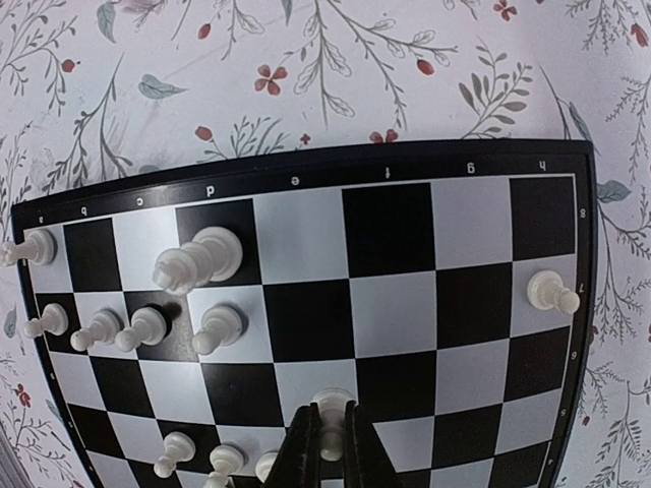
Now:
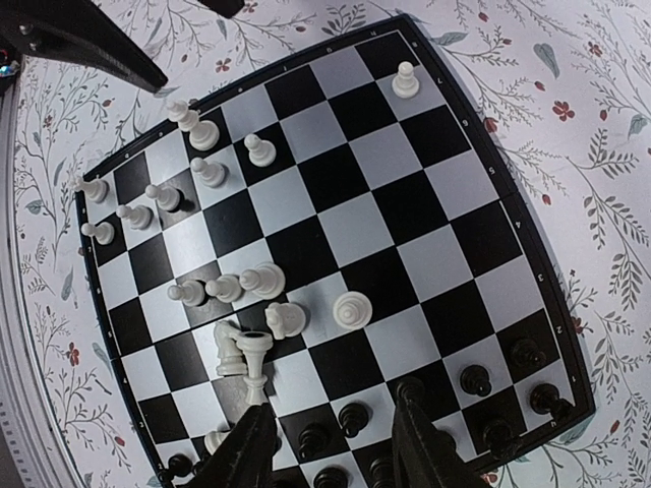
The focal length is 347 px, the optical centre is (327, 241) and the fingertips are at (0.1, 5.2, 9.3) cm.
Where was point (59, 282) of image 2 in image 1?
[1, 313]
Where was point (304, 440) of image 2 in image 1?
out of view
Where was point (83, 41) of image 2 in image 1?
out of view
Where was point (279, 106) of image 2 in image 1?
[356, 249]
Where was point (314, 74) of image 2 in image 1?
[432, 208]
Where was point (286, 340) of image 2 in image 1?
out of view
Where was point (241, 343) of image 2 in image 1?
out of view
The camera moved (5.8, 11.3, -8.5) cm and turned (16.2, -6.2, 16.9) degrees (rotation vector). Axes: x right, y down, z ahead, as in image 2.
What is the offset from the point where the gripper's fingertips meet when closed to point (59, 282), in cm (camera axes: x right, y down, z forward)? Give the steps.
Match in image 1: (1, 313)
Lens distortion: too large to triangulate
Depth ≈ 23.2 cm
Right of the camera ≈ -22.7 cm
Down from the camera ≈ 3.4 cm
Offset = (right, down, depth) − fingertips = (-22.7, 3.4, 23.2) − (0.1, 5.2, 9.3) = (-22.8, -1.8, 13.9) cm
Would the fingertips close on that exact spot? no
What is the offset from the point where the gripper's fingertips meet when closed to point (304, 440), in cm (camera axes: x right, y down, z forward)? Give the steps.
Match in image 1: out of view, so can't triangulate
Depth ≈ 16.2 cm
Right of the camera ≈ -1.2 cm
Down from the camera ≈ 10.5 cm
Offset = (right, down, depth) − fingertips = (-1.2, 10.5, 16.2) − (0.1, 5.2, 9.3) = (-1.3, 5.3, 6.9) cm
Would the fingertips close on that exact spot? no
